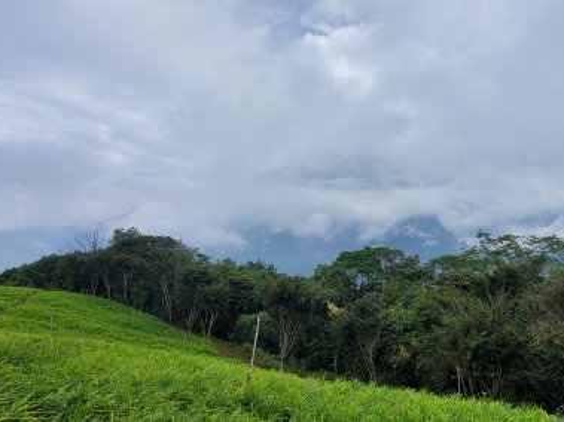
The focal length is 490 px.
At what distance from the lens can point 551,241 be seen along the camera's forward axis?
44.4m

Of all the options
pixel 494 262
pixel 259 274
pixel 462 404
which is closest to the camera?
pixel 462 404

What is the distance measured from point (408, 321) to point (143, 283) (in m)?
40.6

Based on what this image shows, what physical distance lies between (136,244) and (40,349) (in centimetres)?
5961

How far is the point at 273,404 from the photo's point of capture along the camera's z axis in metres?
9.02

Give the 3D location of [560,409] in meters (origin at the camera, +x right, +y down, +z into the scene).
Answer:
(15.39, 11.03, 25.65)

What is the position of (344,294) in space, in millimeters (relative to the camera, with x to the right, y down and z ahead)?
(6116, 8156, 47355)

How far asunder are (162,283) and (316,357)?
2777 cm

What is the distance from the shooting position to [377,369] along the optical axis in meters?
35.7

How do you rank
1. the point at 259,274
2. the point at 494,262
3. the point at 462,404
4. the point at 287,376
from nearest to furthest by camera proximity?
the point at 462,404, the point at 287,376, the point at 494,262, the point at 259,274

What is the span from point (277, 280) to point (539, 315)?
2111 cm

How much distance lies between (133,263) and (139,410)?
60.4 meters

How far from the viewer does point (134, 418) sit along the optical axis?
607cm

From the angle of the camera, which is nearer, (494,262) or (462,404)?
(462,404)

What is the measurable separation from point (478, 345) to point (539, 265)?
16997mm

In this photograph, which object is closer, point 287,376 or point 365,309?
point 287,376

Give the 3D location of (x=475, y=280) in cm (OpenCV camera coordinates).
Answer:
(1480, 531, 3623)

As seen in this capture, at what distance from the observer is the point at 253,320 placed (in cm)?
5186

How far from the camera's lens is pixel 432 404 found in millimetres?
9757

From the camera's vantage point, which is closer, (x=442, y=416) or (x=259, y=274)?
(x=442, y=416)

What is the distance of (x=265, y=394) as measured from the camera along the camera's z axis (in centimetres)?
942

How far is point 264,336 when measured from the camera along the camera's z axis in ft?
161

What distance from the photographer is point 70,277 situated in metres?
71.3
